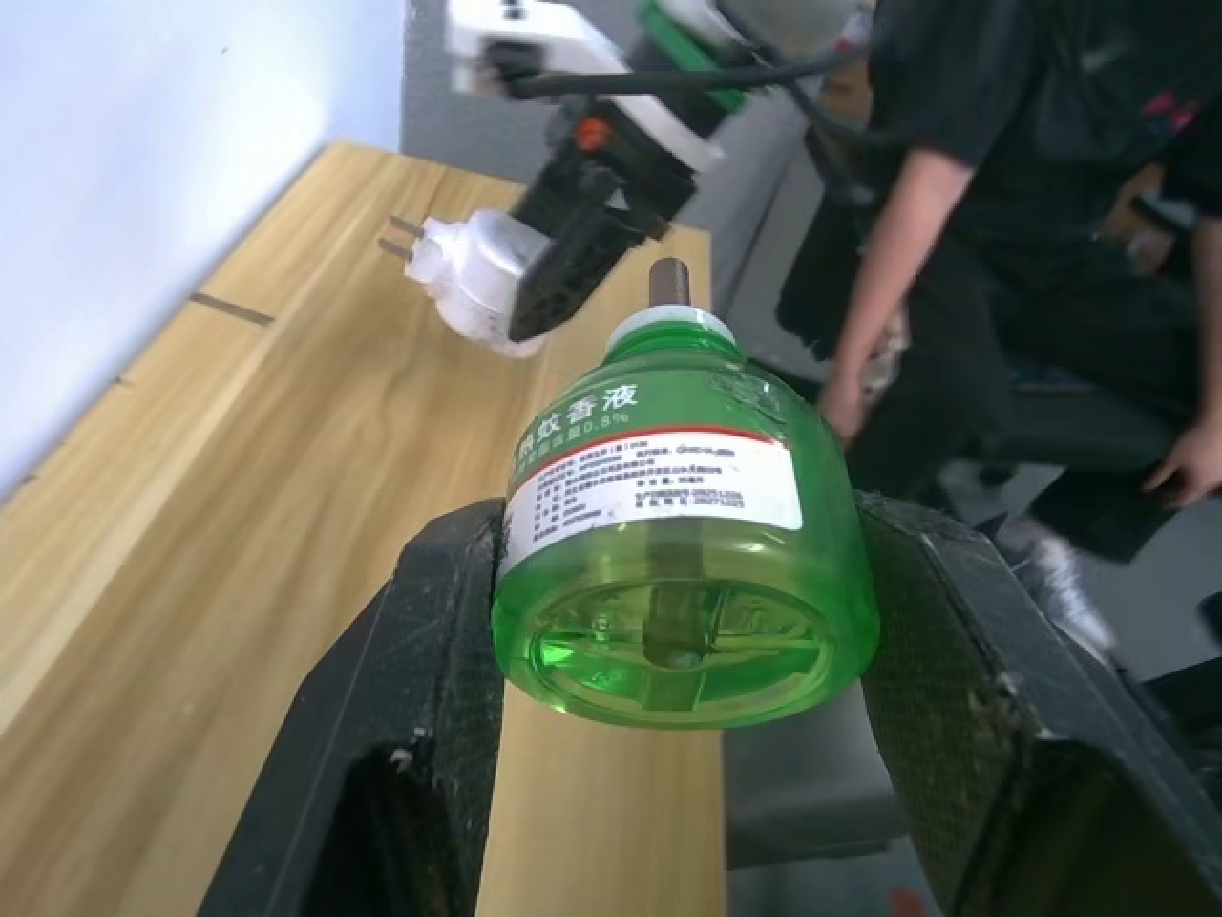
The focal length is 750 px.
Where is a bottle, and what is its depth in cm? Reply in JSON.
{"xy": [669, 554], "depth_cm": 7.2}
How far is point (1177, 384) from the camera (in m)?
0.910
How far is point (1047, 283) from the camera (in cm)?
92.2
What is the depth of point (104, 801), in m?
0.223
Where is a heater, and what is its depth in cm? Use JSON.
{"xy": [478, 277], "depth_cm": 31.0}
